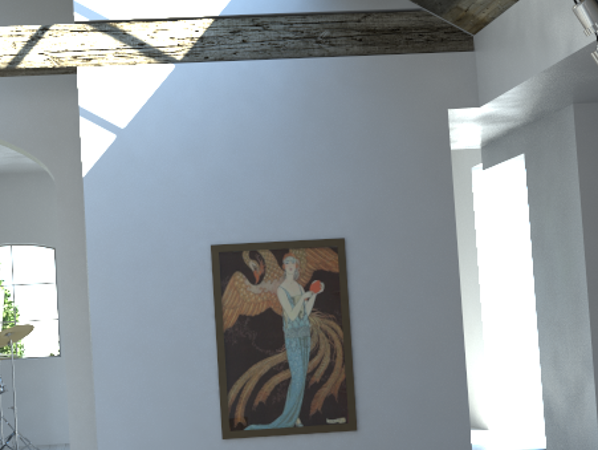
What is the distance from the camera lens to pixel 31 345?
491 inches

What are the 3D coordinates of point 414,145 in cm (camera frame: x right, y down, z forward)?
(63, -44, 662)

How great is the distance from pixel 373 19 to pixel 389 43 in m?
0.16

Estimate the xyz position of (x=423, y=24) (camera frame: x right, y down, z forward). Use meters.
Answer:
(0.68, -1.11, 6.71)

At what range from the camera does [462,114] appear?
22.6 feet

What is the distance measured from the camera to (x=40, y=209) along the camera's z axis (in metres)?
12.5

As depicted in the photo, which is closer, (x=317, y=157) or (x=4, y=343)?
(x=317, y=157)

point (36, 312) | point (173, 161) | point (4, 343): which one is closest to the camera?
point (173, 161)

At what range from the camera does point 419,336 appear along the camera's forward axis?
6.52m

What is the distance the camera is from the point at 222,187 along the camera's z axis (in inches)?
252

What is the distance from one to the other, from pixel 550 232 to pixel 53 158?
3122mm

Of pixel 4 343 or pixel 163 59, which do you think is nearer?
pixel 163 59

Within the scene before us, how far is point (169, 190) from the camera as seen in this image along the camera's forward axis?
635 centimetres

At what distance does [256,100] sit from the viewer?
6.48 m

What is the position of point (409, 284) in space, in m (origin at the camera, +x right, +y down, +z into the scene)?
(0.60, 0.33, 6.54)

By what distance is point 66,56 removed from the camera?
6.33m

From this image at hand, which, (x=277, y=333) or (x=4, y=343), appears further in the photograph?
(x=4, y=343)

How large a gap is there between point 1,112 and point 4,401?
5595 millimetres

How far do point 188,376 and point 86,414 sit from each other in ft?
4.63

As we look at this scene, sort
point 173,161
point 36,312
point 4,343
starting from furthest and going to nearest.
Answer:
1. point 36,312
2. point 4,343
3. point 173,161

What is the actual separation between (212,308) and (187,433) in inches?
26.9

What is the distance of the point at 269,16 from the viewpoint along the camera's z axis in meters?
6.61

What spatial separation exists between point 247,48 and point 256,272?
1.24 meters
